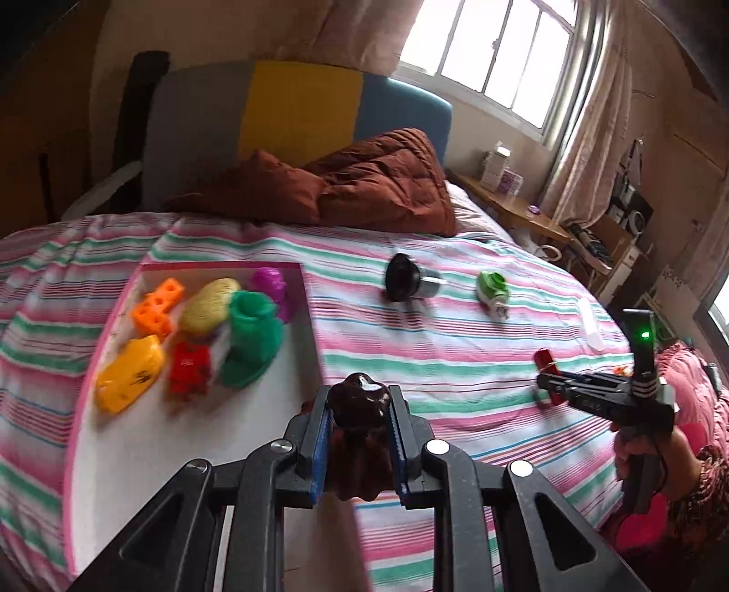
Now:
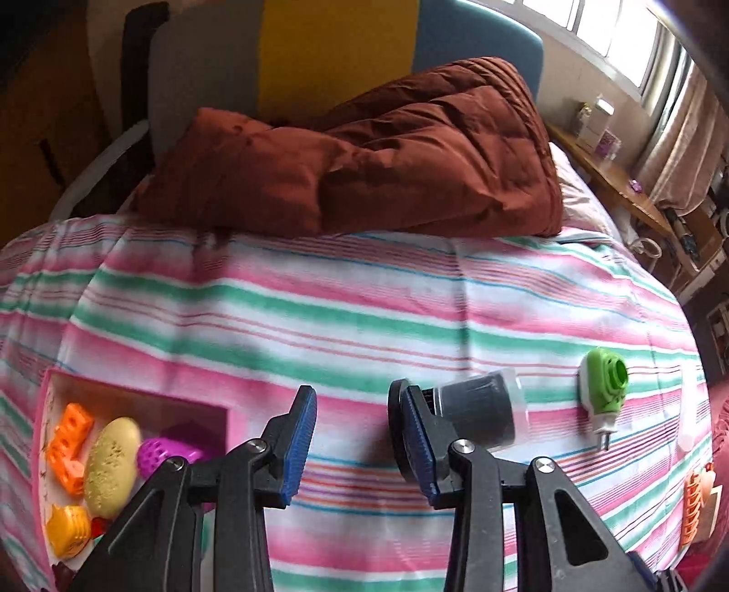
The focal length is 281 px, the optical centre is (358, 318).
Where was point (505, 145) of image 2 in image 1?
[414, 183]
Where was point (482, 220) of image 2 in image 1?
[402, 220]
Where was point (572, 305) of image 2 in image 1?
[465, 262]
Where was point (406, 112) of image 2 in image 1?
[355, 168]
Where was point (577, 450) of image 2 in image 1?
[486, 320]
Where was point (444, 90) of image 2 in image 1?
[377, 153]
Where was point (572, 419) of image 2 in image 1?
[476, 306]
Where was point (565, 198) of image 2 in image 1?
[460, 215]
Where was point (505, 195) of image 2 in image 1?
[414, 208]
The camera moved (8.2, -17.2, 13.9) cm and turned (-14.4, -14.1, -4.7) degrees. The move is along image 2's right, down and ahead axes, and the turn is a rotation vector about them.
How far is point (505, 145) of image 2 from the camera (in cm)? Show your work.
In image 1: (414, 183)
Lens distortion: too large to triangulate
Depth ~ 25.1 cm
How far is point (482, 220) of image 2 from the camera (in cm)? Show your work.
In image 1: (402, 220)
Lens distortion: too large to triangulate
Depth ~ 23.6 cm
